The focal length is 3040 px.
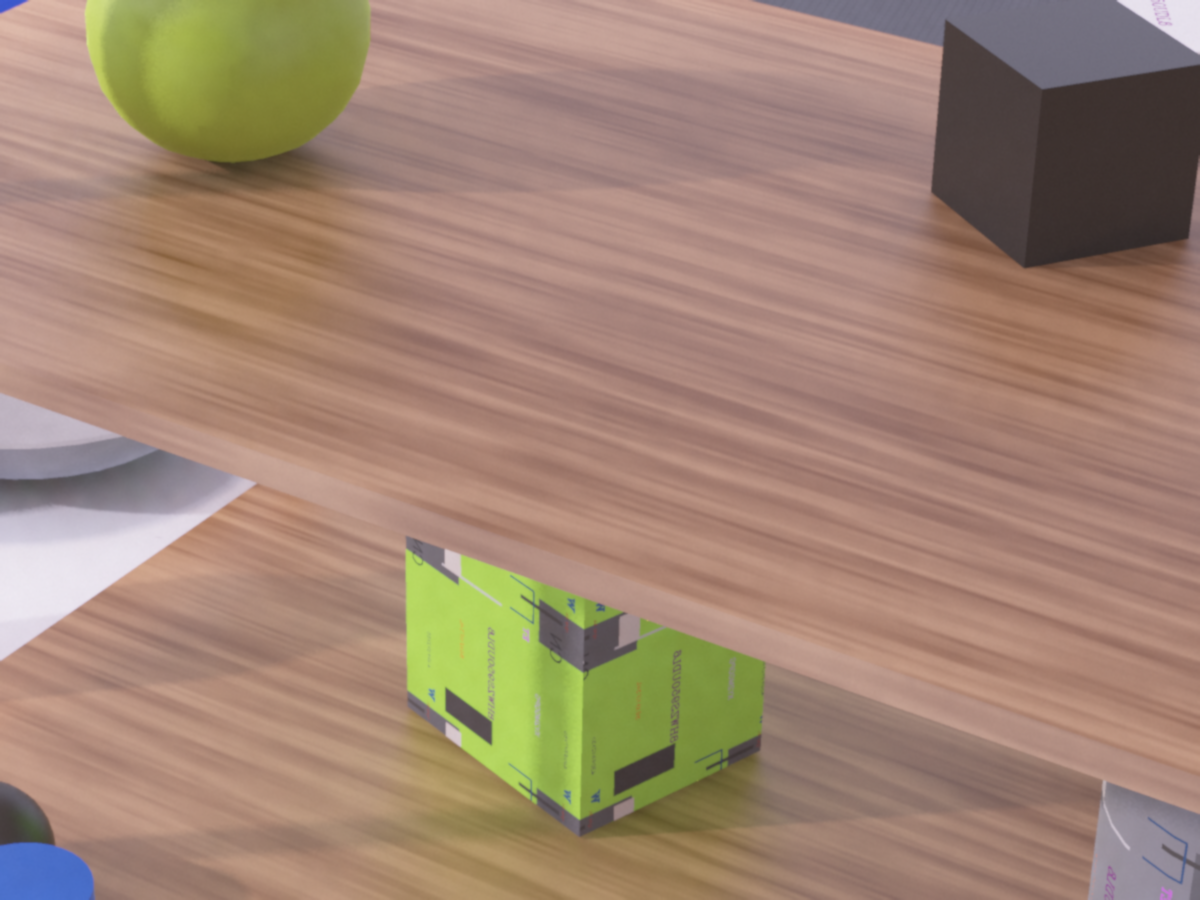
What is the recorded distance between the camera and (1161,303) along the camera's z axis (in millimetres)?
661

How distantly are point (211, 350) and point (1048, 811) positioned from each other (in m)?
0.298

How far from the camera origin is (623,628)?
0.780 metres

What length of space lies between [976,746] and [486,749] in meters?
0.136

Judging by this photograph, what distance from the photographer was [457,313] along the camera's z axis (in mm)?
650

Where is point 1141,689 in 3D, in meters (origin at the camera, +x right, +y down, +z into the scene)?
(0.094, 0.042, 0.531)

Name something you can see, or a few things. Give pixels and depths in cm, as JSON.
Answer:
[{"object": "cube", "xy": [1067, 130], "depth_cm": 66.1}]

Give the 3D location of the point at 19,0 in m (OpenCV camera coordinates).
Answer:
(-0.376, -0.291, 1.973)

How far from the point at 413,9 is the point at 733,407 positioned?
22.7 centimetres

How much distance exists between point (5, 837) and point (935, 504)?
279mm

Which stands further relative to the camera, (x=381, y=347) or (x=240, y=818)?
(x=240, y=818)

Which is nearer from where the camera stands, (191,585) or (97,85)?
(97,85)

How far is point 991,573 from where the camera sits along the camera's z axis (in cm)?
56.3

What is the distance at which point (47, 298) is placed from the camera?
0.652 meters

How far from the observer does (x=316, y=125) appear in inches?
27.59

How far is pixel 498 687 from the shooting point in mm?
811

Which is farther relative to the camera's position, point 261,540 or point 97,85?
point 261,540

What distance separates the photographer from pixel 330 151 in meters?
0.721
